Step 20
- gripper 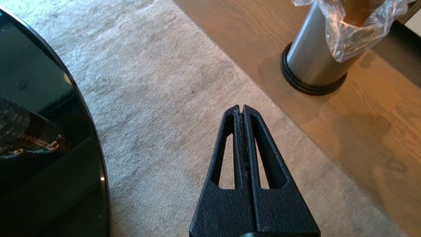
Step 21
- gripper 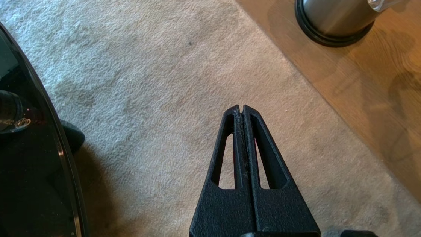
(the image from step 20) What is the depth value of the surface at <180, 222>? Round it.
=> 27 in.
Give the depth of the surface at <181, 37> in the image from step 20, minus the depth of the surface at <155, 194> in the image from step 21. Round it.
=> 10 in.
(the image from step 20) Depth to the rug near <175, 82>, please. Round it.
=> 33 in.
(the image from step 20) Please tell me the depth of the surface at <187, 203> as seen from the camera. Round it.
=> 28 in.
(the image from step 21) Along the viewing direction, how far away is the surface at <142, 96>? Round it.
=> 27 in.
